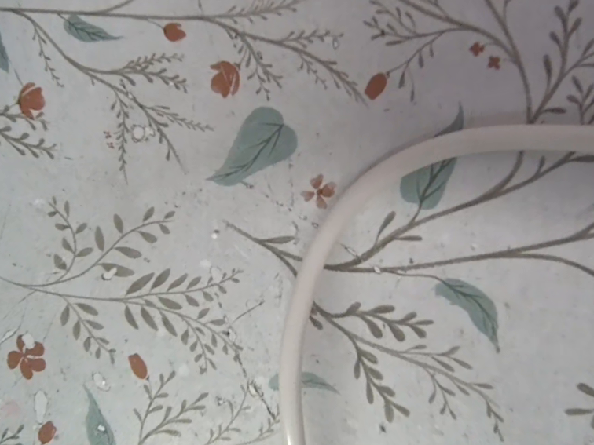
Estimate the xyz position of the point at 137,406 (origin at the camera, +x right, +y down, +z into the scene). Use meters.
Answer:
(-0.061, 0.066, 0.204)

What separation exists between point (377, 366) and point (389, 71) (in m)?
0.094

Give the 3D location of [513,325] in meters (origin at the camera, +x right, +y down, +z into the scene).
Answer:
(0.071, 0.031, 0.172)

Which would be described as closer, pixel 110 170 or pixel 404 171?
pixel 404 171

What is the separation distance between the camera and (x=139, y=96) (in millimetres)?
193

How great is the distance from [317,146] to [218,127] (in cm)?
3.6

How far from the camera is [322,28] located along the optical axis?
0.580 ft

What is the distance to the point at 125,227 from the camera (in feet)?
0.651

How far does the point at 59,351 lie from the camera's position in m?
0.209

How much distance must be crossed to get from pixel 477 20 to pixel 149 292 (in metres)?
0.144

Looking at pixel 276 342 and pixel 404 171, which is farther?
pixel 276 342

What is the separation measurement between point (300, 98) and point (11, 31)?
0.116 meters

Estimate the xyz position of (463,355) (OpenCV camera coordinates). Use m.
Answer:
(0.056, 0.041, 0.176)

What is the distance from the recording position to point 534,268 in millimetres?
169

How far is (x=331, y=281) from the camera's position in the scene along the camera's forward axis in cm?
18.4

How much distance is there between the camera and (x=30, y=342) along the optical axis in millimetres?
212

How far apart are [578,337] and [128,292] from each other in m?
0.158

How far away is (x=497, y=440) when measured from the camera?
0.578 feet

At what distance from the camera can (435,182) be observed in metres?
0.173

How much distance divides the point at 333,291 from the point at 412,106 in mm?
64
